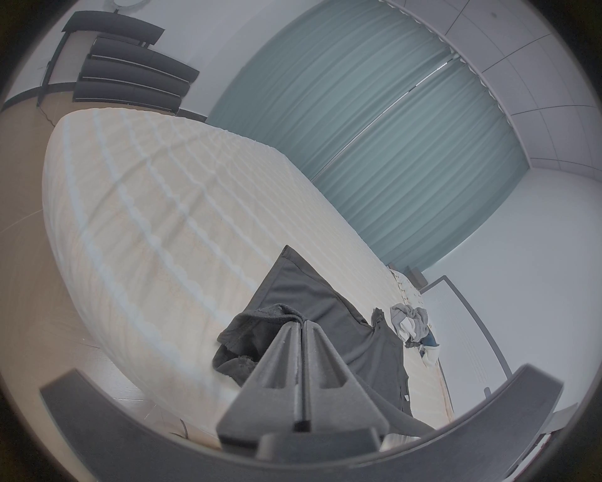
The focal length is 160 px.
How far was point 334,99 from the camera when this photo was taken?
1289 millimetres

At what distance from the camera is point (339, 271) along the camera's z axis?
1.832ft

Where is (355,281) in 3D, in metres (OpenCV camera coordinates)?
(0.214, 0.159, 0.608)

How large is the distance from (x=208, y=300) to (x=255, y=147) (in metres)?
0.887

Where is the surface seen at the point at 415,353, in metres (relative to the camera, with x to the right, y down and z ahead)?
(0.593, 0.576, 0.625)

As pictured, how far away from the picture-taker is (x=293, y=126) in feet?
4.868

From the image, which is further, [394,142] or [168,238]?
[394,142]

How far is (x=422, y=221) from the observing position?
1.503 meters

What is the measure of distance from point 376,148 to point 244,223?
1.594 m

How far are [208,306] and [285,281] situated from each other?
0.157 m

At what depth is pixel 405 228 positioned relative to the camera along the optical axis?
1.579 meters

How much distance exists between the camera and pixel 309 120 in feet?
4.678

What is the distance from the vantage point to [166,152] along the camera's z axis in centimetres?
27.0

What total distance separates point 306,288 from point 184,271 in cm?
23.6

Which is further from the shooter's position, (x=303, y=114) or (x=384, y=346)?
(x=303, y=114)

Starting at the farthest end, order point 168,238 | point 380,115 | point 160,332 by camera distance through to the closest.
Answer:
point 380,115 > point 168,238 > point 160,332

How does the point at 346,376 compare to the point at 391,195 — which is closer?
the point at 346,376

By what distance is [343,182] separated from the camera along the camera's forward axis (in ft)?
5.135

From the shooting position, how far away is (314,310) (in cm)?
31.4

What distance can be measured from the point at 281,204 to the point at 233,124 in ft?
5.951

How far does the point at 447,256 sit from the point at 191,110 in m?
3.584

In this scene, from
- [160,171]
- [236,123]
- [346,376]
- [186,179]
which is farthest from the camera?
[236,123]

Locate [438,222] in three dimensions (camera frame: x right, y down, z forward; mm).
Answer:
(1514, -202, 1457)
